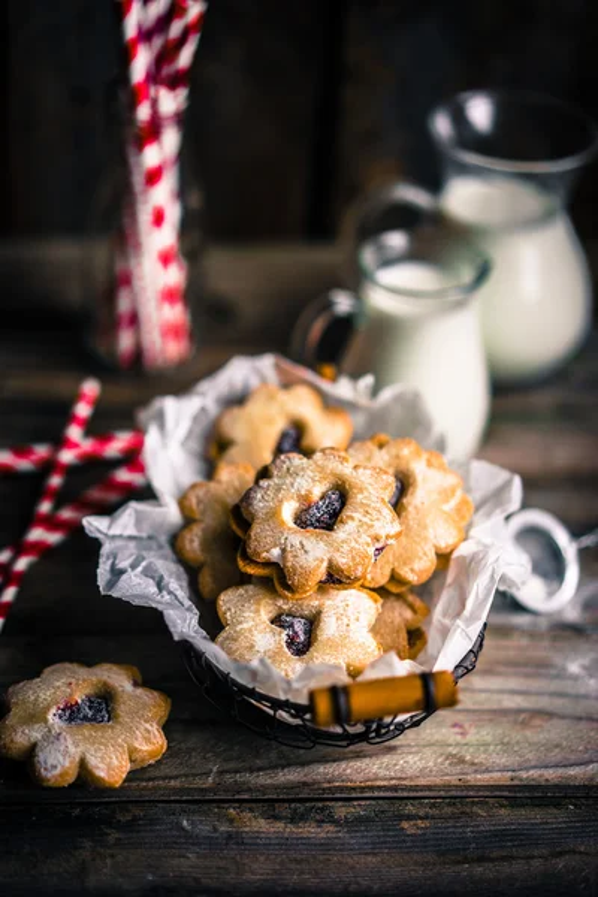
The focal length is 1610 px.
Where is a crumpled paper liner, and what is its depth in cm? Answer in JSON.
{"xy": [186, 462], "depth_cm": 69.8}
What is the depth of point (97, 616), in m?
0.683
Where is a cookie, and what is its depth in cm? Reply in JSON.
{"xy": [316, 522], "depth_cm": 61.3}
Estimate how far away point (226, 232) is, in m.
1.032
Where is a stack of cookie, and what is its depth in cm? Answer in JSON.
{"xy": [319, 534], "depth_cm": 60.0}
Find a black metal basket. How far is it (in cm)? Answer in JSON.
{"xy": [301, 715], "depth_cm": 58.7}
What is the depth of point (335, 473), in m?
0.623
